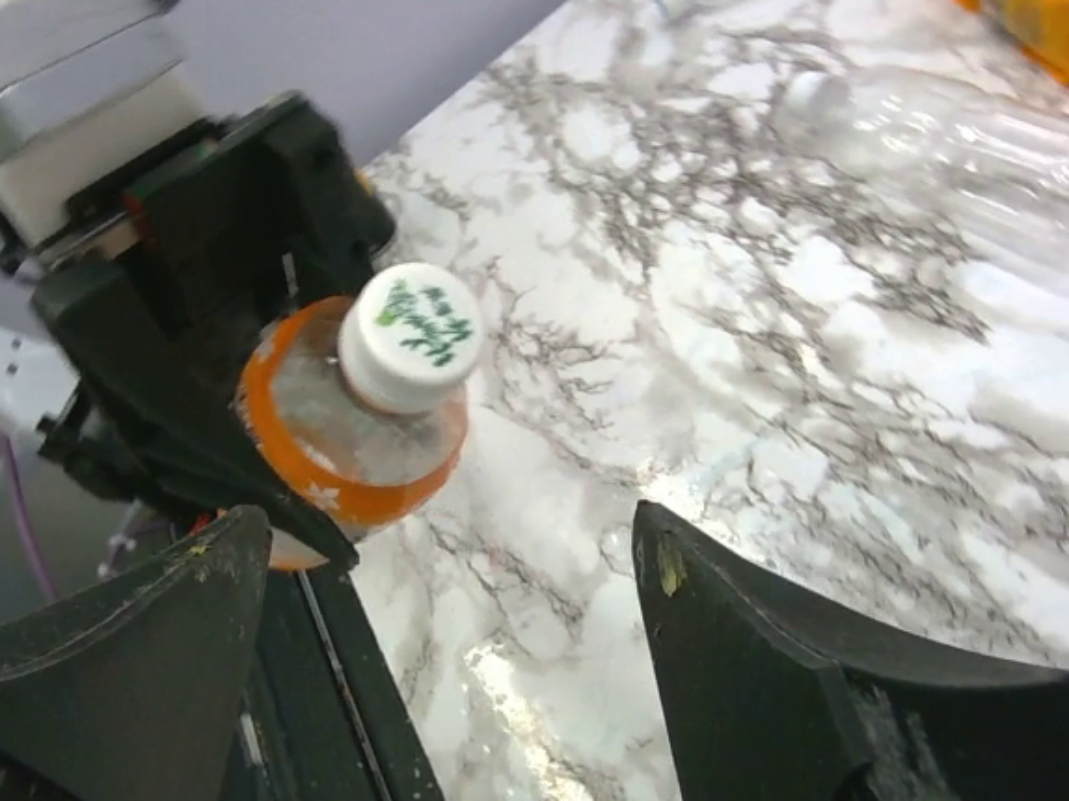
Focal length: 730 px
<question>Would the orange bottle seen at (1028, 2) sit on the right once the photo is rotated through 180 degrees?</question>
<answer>no</answer>
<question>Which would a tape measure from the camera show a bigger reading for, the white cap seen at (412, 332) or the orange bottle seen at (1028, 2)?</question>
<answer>the orange bottle</answer>
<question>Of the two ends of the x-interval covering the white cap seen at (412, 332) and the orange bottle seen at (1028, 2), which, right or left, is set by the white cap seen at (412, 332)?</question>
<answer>left</answer>
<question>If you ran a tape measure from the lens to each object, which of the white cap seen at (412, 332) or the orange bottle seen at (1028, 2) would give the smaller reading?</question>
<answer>the white cap</answer>
